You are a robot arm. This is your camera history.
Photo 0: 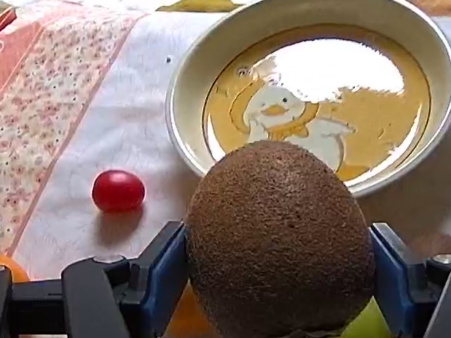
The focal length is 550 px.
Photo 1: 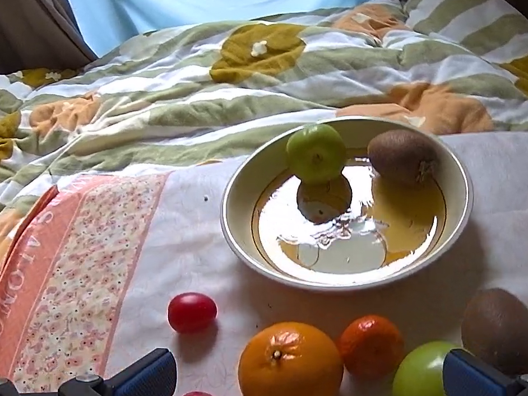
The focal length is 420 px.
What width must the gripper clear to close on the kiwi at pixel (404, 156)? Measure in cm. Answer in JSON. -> {"estimate_cm": 6.0}
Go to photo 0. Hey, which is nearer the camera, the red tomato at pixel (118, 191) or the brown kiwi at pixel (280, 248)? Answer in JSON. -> {"estimate": "brown kiwi"}
